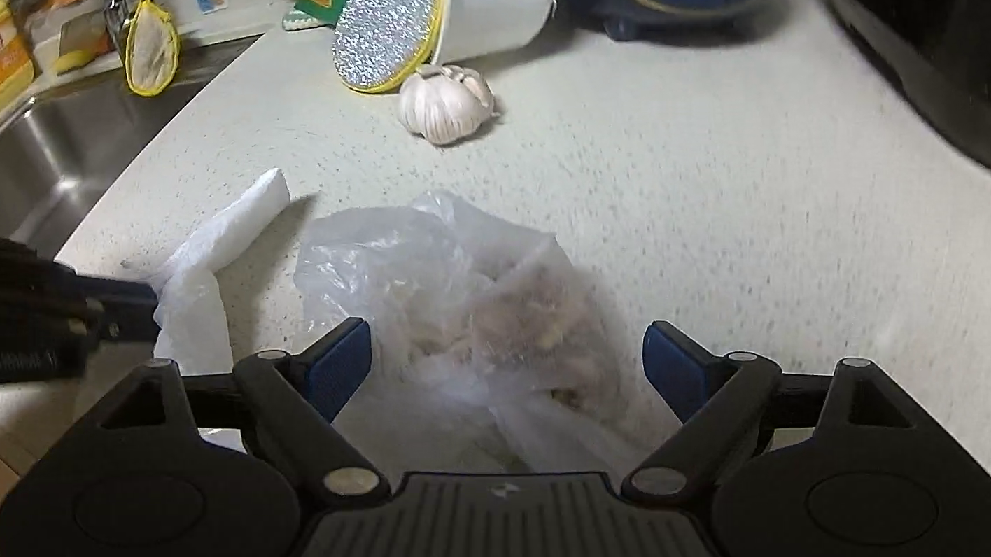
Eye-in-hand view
1. If this image were mirrored left-to-right, would the crumpled white tissue near (233,236) then be to the left or right of the garlic bulb near (446,106)?
right
2. In the camera image, which way does the gripper travel when it goes straight from the garlic bulb near (446,106) over to the crumpled white tissue near (233,236): left or right?
left
